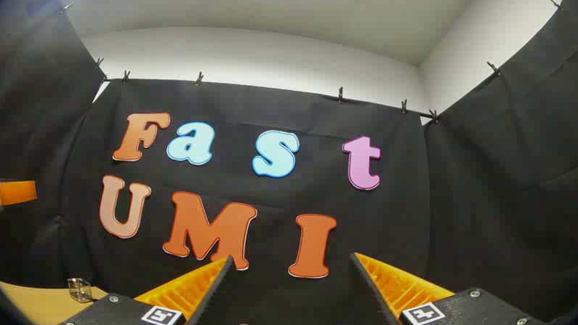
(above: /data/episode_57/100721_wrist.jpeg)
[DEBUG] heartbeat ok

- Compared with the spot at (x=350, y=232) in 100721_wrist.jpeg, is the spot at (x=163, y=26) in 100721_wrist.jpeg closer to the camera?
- nope
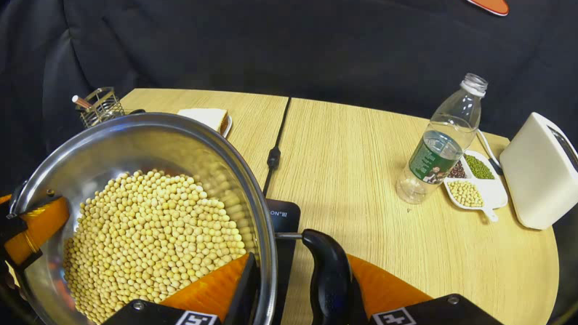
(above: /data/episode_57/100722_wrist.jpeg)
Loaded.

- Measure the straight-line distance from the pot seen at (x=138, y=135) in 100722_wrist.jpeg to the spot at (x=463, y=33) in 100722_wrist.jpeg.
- 0.66 metres
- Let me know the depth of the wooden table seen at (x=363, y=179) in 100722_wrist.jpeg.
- 0.36 metres
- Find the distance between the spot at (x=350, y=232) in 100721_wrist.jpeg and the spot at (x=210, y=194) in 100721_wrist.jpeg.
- 0.48 metres
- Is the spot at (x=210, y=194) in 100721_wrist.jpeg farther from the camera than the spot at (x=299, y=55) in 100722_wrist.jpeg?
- yep
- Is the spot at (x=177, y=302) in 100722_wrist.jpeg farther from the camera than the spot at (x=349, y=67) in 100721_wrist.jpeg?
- nope
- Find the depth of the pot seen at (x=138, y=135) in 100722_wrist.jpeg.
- 0.17 metres
